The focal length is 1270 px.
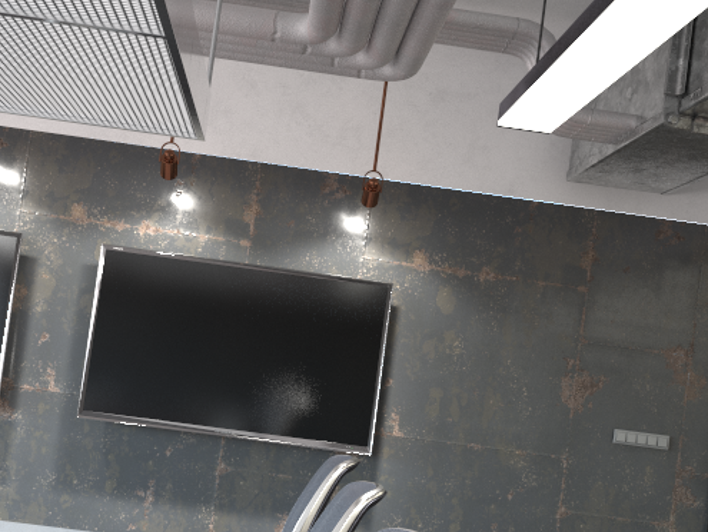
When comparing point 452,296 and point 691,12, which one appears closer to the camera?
point 691,12

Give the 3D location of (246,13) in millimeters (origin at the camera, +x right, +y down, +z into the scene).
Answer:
(-454, -1065, 5389)

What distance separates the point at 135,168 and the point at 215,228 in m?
0.56

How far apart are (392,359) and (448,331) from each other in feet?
1.16

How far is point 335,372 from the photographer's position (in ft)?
22.8

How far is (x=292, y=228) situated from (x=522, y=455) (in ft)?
5.98

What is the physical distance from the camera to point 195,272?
6953 mm

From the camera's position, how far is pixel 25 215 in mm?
7034

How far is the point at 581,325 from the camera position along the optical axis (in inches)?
284

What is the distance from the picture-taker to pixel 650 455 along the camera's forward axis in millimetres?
7178

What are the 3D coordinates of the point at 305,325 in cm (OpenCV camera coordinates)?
(-27, 33, 697)

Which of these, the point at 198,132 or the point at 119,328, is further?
the point at 119,328

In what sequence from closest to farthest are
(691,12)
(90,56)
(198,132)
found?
1. (691,12)
2. (90,56)
3. (198,132)

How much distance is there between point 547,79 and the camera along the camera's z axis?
4.08 metres

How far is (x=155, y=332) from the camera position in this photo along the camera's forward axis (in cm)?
691

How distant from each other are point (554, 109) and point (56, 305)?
354 centimetres

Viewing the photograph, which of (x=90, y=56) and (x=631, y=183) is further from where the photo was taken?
(x=631, y=183)

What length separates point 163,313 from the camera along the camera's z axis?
273 inches

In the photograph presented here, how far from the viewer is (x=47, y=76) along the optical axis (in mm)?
4379

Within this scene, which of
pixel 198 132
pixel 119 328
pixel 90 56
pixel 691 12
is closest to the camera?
pixel 691 12

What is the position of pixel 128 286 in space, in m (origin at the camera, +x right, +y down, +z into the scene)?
(-1.24, 0.11, 6.92)

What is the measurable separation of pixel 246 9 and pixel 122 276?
6.79 ft

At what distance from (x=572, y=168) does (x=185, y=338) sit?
2.35 m
